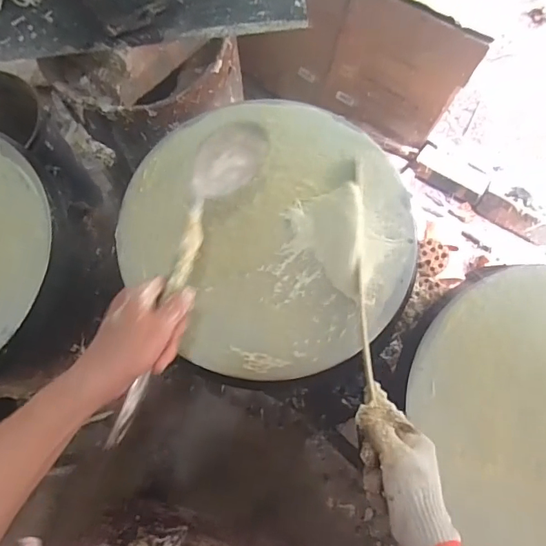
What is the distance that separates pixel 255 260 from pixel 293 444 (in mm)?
892

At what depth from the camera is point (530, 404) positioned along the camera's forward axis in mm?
569

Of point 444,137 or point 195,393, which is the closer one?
point 195,393

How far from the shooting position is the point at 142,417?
1.323 meters

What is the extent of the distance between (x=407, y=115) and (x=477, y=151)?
0.932 ft

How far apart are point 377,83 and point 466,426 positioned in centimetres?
128.9

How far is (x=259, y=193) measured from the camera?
64.6 centimetres

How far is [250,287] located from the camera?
0.611 meters

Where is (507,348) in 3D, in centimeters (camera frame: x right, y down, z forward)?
(28.8, 9.3, 58.7)

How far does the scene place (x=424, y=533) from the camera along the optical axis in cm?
43.4

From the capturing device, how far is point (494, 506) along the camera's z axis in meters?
0.540

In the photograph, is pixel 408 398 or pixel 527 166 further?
pixel 527 166

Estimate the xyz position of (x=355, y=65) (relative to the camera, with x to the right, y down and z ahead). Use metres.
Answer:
(0.269, -0.679, 1.564)

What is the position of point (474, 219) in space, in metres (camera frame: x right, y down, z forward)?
(0.661, -0.177, 1.572)

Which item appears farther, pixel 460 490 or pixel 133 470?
pixel 133 470

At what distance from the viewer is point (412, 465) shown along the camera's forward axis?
0.468 meters

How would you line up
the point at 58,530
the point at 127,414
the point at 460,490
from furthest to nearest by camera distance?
1. the point at 58,530
2. the point at 460,490
3. the point at 127,414

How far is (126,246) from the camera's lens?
0.631m

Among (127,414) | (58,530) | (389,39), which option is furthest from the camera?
(389,39)

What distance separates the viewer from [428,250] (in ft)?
4.027

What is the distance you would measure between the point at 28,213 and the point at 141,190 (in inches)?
5.94

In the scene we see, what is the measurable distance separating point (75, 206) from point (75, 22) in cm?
28.6

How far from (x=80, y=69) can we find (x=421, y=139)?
45.05 inches
